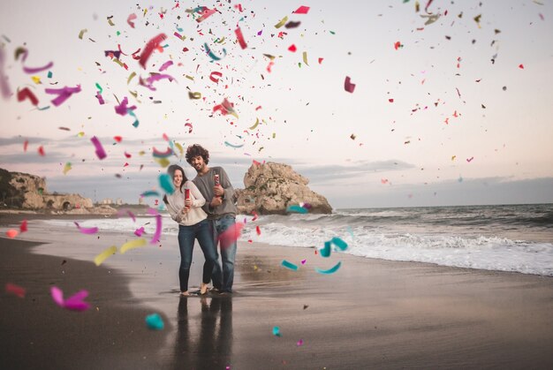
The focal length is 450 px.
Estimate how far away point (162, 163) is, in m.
3.70
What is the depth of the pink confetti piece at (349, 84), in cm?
546.5
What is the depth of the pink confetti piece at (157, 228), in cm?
430.5
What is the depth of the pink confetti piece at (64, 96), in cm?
380.7
